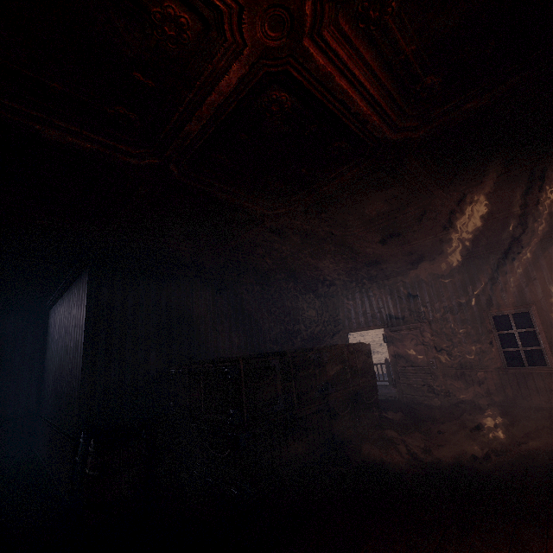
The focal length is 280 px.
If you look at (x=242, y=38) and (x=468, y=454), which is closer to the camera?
(x=242, y=38)

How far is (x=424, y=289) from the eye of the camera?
27.4ft

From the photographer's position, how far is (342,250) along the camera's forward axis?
642 centimetres

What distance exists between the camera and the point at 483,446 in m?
4.56

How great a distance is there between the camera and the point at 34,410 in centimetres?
767

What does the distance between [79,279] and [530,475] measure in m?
7.88

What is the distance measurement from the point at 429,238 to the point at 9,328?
11.3 meters

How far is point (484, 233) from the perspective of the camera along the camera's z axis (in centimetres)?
636

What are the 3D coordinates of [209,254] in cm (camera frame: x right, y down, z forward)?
(-140, -46, 577)

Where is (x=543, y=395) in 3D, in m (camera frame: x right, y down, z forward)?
(6.10, 2.71, 6.30)

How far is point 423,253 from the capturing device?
742cm

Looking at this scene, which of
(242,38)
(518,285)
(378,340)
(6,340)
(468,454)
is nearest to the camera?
(242,38)

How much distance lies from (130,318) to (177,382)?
1536 mm

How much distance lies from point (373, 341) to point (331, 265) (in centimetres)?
1620

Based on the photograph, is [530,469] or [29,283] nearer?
[530,469]

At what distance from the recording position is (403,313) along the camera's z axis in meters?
8.72

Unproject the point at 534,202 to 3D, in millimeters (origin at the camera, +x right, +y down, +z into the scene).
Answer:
(4653, -1333, 4988)

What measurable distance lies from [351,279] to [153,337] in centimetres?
655

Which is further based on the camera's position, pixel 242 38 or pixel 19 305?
pixel 19 305

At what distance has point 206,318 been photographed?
256 inches

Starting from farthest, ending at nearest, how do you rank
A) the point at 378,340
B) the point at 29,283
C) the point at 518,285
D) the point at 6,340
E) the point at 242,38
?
1. the point at 378,340
2. the point at 6,340
3. the point at 518,285
4. the point at 29,283
5. the point at 242,38

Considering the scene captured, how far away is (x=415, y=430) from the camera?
5.65 m

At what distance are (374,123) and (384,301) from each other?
7.34 metres
